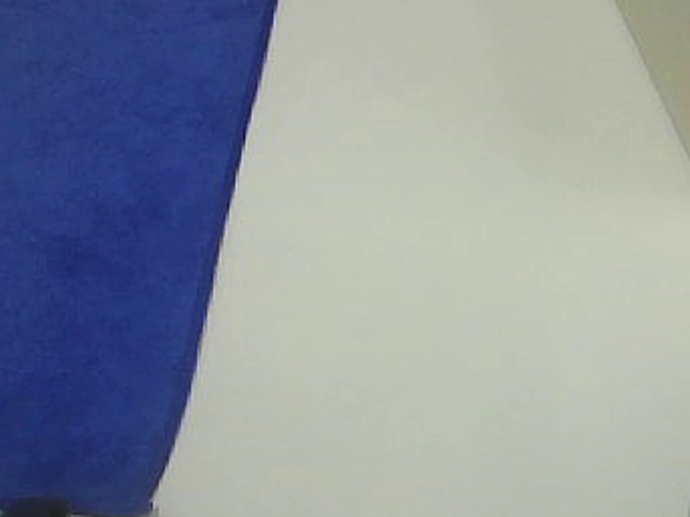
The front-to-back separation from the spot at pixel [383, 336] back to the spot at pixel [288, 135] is 3.1 inches.
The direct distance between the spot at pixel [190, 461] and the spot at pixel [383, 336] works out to 3.8 inches.
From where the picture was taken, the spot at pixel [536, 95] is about 20.7 inches away.
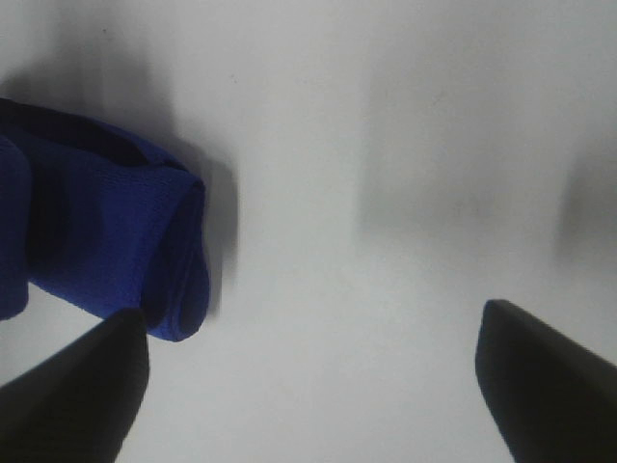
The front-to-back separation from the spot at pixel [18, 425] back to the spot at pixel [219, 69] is 4.9 inches.
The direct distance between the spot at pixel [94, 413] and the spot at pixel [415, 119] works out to 5.0 inches.
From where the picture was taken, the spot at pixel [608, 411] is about 2.9 inches away.
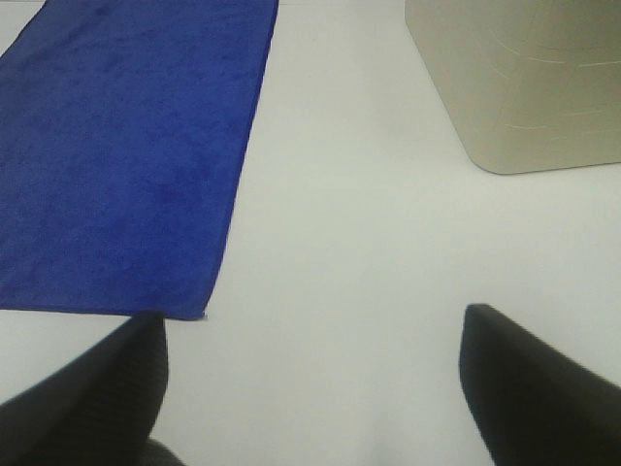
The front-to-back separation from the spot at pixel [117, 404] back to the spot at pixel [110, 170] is 15.3 inches.
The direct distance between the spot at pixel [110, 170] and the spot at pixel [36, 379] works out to 8.0 inches.
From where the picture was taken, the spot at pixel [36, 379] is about 14.1 inches away.
